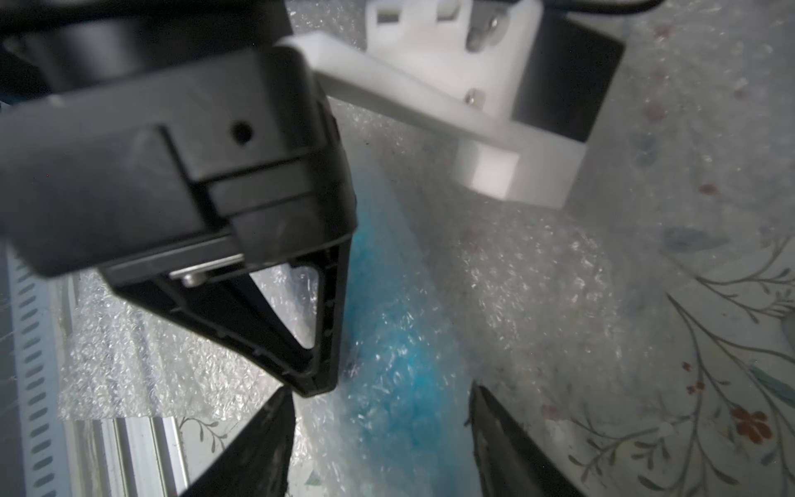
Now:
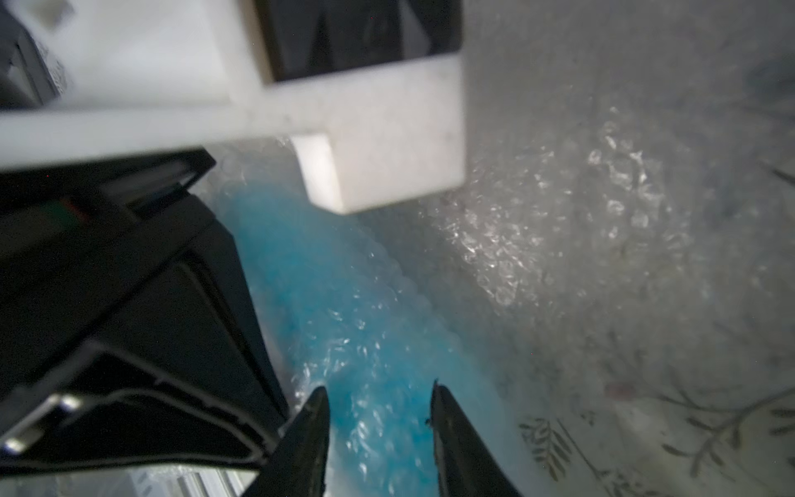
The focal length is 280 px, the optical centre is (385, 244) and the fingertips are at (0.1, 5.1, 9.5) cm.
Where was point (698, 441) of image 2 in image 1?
[590, 456]
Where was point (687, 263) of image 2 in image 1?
[611, 332]
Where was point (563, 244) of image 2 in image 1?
[542, 297]
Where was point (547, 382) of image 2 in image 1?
[503, 395]
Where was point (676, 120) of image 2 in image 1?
[626, 241]
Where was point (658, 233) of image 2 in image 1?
[600, 308]
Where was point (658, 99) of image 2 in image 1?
[618, 225]
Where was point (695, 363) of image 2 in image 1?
[599, 401]
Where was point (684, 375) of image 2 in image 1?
[591, 408]
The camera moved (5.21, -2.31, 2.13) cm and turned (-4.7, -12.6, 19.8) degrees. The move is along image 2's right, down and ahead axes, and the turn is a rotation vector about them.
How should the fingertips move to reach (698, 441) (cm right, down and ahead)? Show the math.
Same point in image 1: (590, 456)
Lens distortion: small
Without the rotation = (590, 456) rotated by (4.7, 12.6, -19.8) degrees = (763, 362)
Shift in y = 362 - 441 = -79 px
Pixels from centre = 362 - 244 = 118 px
Depth = (focal length * move down - pixels from centre * move ahead) / shift = (280 * (-2.31) - 118 * 2.13) / (-79) = (-646.8 - 251.34) / (-79) = -898.14 / (-79) = 11.4 cm
Right of the camera: about 12.8 cm
Down from the camera: about 7.5 cm
From the fingertips = (right, down, depth) - fingertips = (12.8, 7.5, 11.4) - (0.1, 5.1, 9.5) = (12.7, 2.4, 1.9) cm
Is that point where the fingertips would close? no
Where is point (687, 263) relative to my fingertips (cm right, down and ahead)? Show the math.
Same point in image 1: (611, 332)
Lens distortion: small
Without the rotation = (611, 332) rotated by (4.7, 12.6, -19.8) degrees = (751, 214)
Shift in x = 751 - 687 = 64 px
Pixels from centre = 751 - 385 = 366 px
Depth = (focal length * move right - pixels from centre * move ahead) / shift = (280 * 5.21 - 366 * 2.13) / 64 = (1458.8 - 779.58) / 64 = 679.22 / 64 = 10.6 cm
Right of the camera = (x - centre x) * depth / focal length = (687 - 385) * 10.6 / 280 = 11.4 cm
Down from the camera = (y - centre y) * depth / focal length = (263 - 244) * 10.6 / 280 = 0.7 cm
From the fingertips = (right, down, depth) - fingertips = (11.4, 0.7, 10.6) - (0.1, 5.1, 9.5) = (11.3, -4.4, 1.1) cm
Is that point where the fingertips would close? no
